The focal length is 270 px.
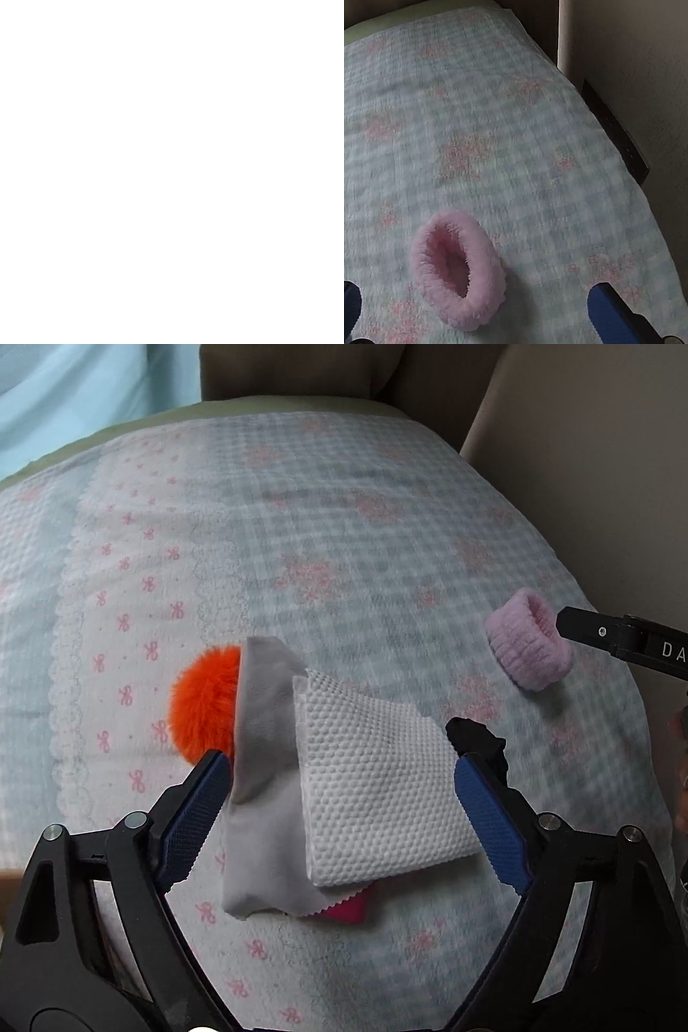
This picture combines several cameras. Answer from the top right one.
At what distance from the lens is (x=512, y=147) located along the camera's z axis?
254 millimetres

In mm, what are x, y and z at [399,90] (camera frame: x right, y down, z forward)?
(-142, -107, 309)

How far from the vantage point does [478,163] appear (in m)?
0.247

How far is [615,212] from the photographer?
0.690 feet

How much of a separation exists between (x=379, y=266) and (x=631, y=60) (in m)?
0.463

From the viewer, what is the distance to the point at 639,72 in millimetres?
395

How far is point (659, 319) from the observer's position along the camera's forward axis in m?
0.164

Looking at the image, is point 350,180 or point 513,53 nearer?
point 350,180

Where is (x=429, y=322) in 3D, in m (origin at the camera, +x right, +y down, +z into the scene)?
(-0.063, 0.113, 0.174)

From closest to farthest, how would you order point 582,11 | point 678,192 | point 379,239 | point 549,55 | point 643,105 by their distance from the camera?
point 379,239, point 678,192, point 643,105, point 582,11, point 549,55

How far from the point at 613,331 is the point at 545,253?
0.384 feet

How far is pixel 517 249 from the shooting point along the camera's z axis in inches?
8.02

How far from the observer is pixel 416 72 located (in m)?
0.326

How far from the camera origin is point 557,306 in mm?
180

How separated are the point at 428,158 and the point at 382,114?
10.0 centimetres

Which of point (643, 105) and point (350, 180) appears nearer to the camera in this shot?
point (350, 180)

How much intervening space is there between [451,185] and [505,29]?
0.260 metres

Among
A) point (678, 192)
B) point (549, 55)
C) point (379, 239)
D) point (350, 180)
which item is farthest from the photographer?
point (549, 55)

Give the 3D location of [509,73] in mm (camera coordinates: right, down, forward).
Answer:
(-5, -118, 311)

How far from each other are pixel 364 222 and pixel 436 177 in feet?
0.264

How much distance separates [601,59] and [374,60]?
41.1 cm

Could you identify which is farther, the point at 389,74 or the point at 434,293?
the point at 389,74

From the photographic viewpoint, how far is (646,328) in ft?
0.240
